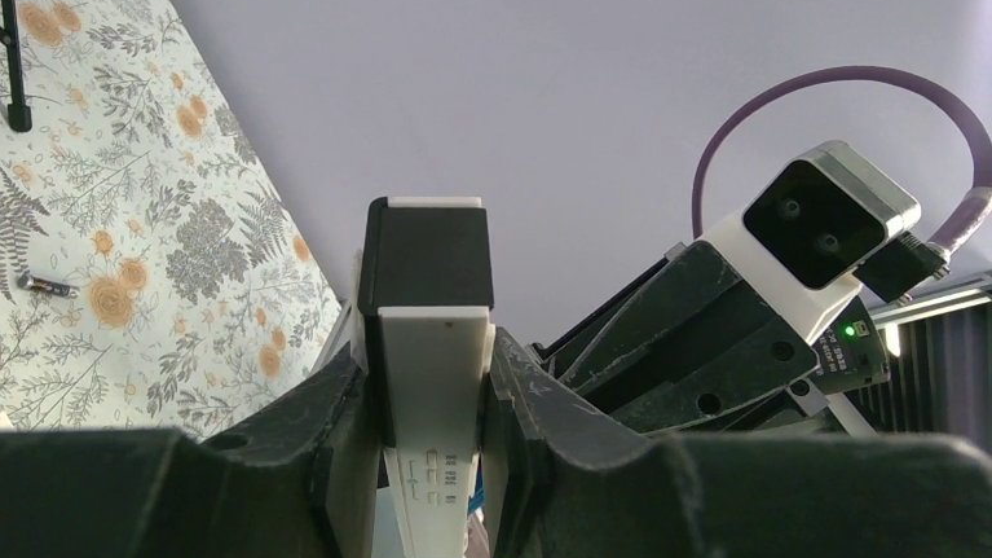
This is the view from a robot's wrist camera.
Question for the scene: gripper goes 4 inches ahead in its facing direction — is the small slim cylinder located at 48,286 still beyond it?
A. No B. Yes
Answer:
B. Yes
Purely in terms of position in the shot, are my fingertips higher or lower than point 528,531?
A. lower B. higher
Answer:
B. higher
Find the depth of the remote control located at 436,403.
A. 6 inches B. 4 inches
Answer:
B. 4 inches
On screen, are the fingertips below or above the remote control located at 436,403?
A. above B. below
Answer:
A. above
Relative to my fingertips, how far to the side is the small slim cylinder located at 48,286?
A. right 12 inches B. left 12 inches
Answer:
B. left 12 inches
